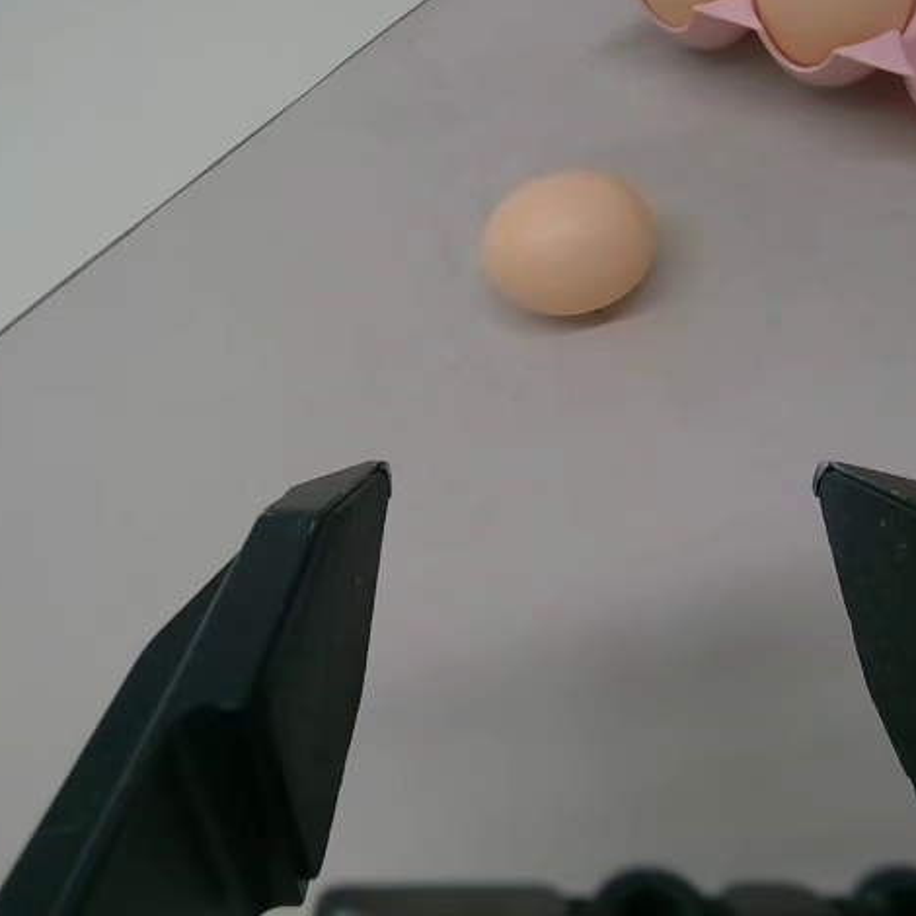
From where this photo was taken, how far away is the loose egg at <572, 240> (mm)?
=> 194 mm
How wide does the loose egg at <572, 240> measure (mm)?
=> 47 mm
